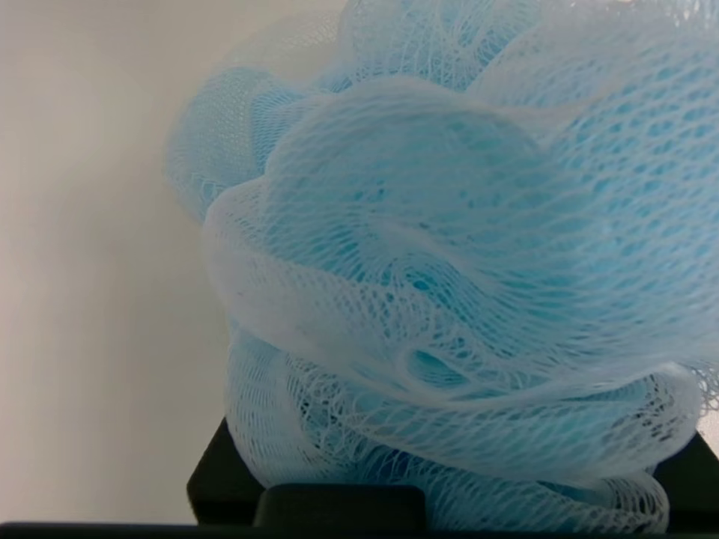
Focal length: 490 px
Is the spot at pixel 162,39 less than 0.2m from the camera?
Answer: yes
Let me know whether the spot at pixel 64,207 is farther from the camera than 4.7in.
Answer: yes
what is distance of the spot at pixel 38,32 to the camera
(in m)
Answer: It's roughly 0.15m from the lens.
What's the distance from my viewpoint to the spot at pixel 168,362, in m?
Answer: 0.17m or so.
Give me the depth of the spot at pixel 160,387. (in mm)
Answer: About 169mm from the camera.
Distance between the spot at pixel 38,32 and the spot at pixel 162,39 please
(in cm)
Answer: ~4cm
